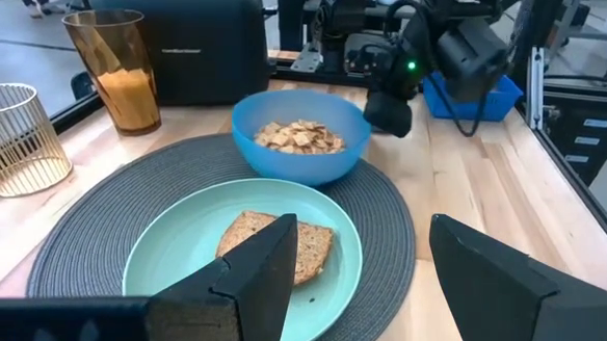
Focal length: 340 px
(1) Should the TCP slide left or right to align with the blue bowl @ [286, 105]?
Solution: Left.
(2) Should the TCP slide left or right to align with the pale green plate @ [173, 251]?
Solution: Left.
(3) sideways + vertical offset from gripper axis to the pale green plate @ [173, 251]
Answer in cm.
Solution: Left by 16.0 cm / down by 12.1 cm.
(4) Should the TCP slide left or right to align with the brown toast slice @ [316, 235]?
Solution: Left.
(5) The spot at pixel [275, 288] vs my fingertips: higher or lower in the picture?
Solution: Lower.
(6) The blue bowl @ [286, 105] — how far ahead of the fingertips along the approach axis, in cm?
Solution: 39.7 cm.
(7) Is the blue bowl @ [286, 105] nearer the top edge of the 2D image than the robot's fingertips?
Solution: Yes.
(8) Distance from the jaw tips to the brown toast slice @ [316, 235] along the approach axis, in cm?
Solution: 18.8 cm.
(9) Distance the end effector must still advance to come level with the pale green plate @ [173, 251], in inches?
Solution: 6.6 in.
